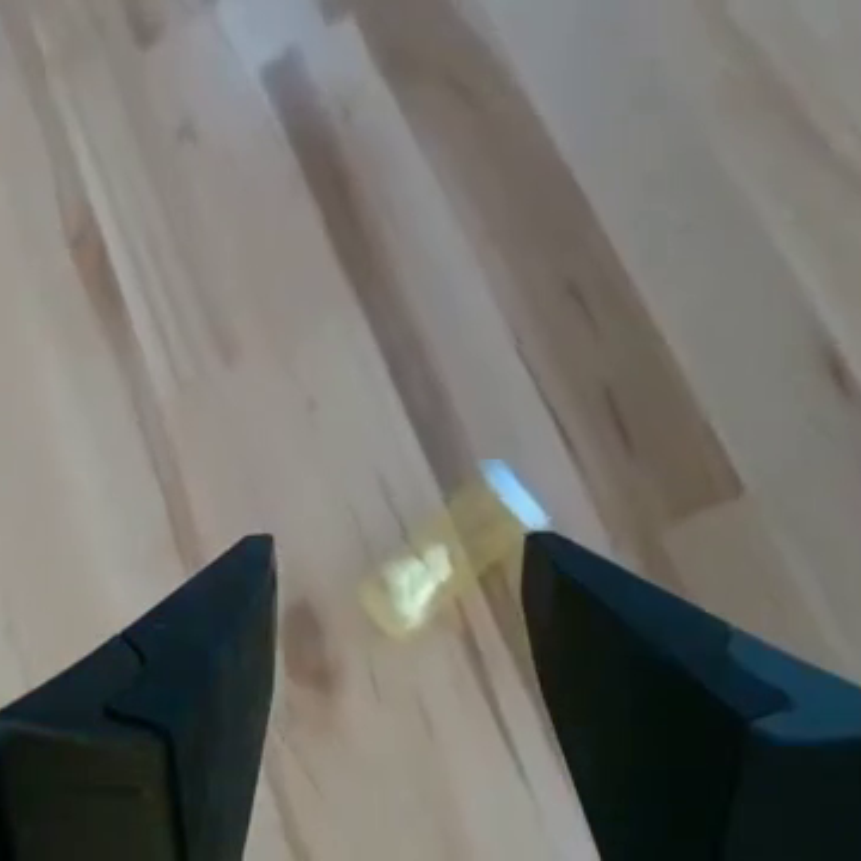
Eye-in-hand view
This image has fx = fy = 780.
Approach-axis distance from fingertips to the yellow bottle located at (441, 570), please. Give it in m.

0.127

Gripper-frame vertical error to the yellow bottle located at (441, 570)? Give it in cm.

down: 7.7

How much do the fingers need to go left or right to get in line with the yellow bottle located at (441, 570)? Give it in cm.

right: 2.3

